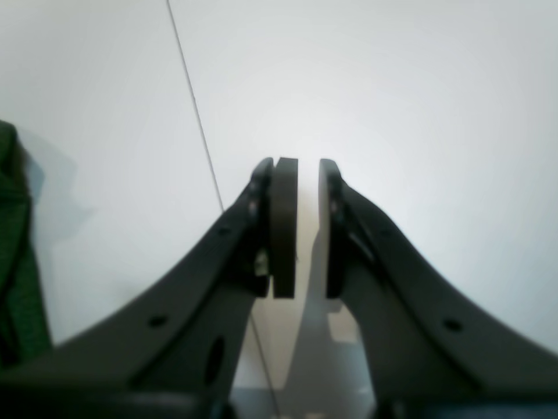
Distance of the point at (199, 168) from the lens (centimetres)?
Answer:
20.1 centimetres.
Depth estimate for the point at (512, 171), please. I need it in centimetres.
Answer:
17.1 centimetres.
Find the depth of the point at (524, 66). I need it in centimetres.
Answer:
17.4 centimetres.
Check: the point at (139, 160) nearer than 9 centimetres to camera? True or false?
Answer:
False.
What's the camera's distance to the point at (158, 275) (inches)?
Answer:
7.9 inches.
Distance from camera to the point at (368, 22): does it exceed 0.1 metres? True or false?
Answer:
True.
